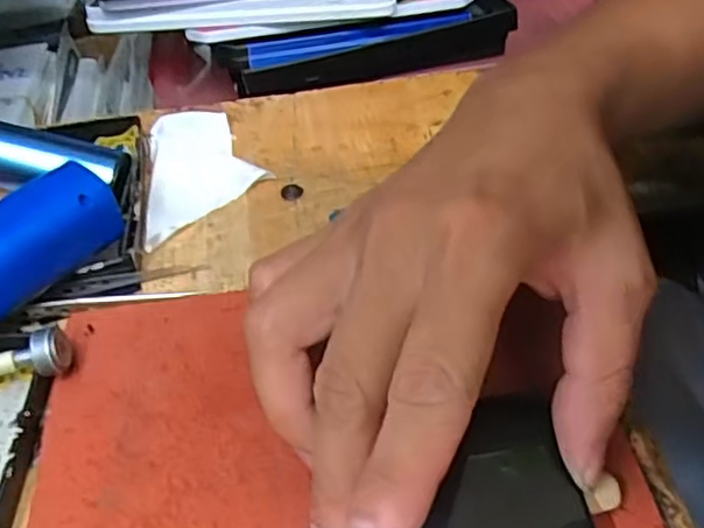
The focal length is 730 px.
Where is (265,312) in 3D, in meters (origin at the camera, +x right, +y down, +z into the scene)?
(-0.026, 0.014, 0.220)

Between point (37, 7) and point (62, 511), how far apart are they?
1.640ft

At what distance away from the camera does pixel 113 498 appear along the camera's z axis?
0.835ft

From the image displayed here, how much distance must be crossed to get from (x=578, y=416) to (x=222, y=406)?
12.9 cm

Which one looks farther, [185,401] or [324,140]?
[324,140]

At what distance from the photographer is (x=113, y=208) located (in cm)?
30.1

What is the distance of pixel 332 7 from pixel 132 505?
0.28 metres

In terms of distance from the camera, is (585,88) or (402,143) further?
(402,143)

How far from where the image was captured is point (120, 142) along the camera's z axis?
376 millimetres

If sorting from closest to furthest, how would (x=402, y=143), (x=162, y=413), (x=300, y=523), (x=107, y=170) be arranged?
(x=300, y=523) → (x=162, y=413) → (x=107, y=170) → (x=402, y=143)

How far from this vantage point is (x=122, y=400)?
11.02 inches

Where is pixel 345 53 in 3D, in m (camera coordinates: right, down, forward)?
(-0.004, -0.125, 0.422)

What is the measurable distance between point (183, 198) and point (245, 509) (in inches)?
6.14

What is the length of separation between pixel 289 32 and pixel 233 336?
0.20 m

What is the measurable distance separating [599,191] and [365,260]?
0.249ft

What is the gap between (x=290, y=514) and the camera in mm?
247

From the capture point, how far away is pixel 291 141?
38.0 centimetres

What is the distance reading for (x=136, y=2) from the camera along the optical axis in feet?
1.31

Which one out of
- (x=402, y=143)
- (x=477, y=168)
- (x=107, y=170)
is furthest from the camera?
(x=402, y=143)

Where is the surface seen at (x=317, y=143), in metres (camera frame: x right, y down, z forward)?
(-0.018, -0.064, 0.378)

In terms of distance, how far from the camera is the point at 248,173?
1.159ft

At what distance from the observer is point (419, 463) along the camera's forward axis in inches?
6.94
